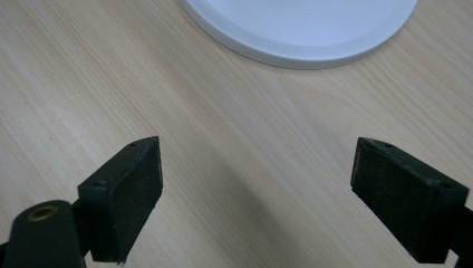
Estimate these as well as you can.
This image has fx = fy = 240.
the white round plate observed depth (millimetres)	173
